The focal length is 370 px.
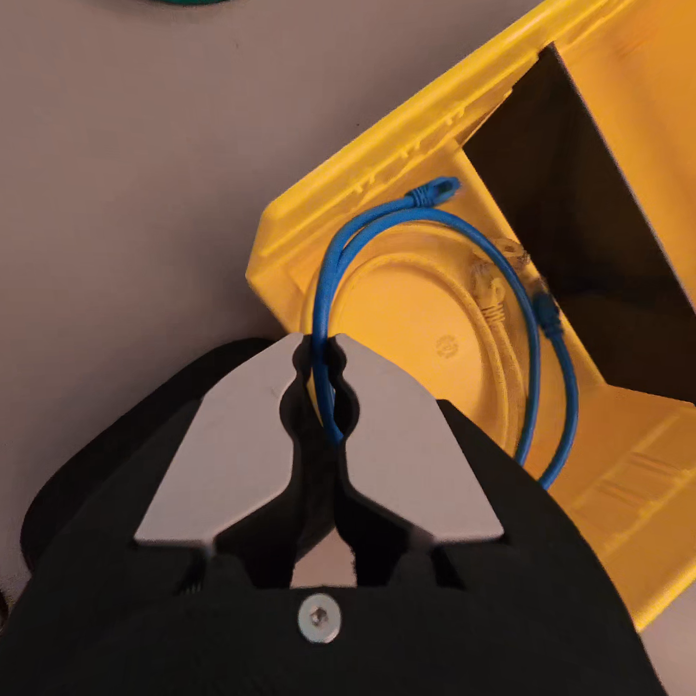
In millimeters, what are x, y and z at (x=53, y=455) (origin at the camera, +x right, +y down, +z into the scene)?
(-163, 60, 191)

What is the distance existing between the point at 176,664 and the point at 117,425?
17.5cm

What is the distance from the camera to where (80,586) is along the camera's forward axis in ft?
0.17

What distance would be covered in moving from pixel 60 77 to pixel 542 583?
0.28 metres

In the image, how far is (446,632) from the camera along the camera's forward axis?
0.05m

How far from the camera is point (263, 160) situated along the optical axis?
0.21 meters

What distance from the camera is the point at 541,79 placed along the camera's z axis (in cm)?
16.9

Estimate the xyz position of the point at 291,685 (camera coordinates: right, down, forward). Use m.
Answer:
(-0.007, 0.040, 0.042)

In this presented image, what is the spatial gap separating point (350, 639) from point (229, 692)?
16mm

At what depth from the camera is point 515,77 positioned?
166 millimetres

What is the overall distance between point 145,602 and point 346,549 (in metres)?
0.20

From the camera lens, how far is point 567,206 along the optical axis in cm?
20.1

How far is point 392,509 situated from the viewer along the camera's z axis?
68 millimetres

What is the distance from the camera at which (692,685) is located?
30.4 cm

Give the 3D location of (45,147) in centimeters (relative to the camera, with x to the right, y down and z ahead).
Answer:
(-15.8, -10.3, 18.5)

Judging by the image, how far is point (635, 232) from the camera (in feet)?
0.59

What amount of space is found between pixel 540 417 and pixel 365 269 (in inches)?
6.11
